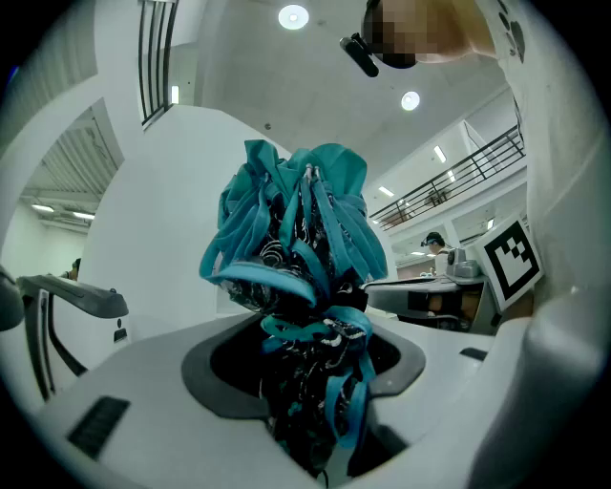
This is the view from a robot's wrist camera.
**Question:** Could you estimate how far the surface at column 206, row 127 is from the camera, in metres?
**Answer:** 1.40 m

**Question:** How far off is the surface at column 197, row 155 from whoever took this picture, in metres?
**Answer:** 1.24 m

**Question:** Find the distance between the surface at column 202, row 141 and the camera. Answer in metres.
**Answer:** 1.32 m

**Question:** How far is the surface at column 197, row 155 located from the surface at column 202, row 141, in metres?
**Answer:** 0.27 m

